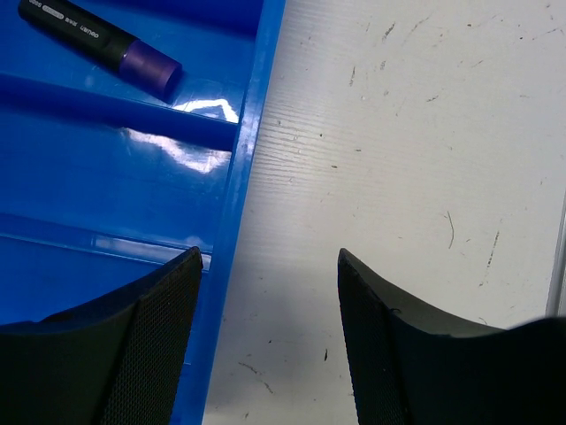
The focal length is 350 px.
The distance from the camera to point <227, 117> is 24.2 cm.
Looking at point <333, 306> and point <356, 347>, the camera sits closer to point <356, 347>.
The z-distance from the camera to point <279, 88> is 25.0 cm.
Point <401, 205> has a depth from the camera of 26.1 cm.
